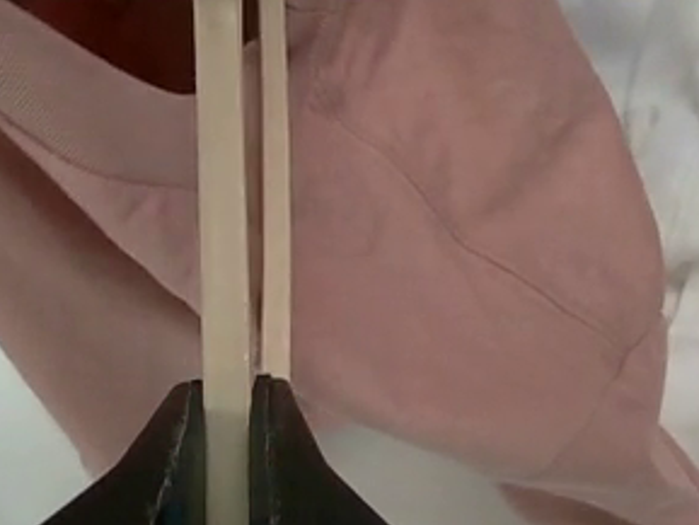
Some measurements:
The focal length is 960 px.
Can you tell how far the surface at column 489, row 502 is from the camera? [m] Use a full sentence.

The surface at column 489, row 502 is at a depth of 0.391 metres.

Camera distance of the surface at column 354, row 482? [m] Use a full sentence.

Relative to the camera, the surface at column 354, row 482 sits at a depth of 0.414 metres.

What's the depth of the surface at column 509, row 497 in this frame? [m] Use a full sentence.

The surface at column 509, row 497 lies at roughly 0.366 metres from the camera.

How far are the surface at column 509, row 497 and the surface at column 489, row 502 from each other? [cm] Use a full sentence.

The 3D distance between the surface at column 509, row 497 and the surface at column 489, row 502 comes to 2.6 centimetres.

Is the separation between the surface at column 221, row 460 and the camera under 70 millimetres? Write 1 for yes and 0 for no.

0

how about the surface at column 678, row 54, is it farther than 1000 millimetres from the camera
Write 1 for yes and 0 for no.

0

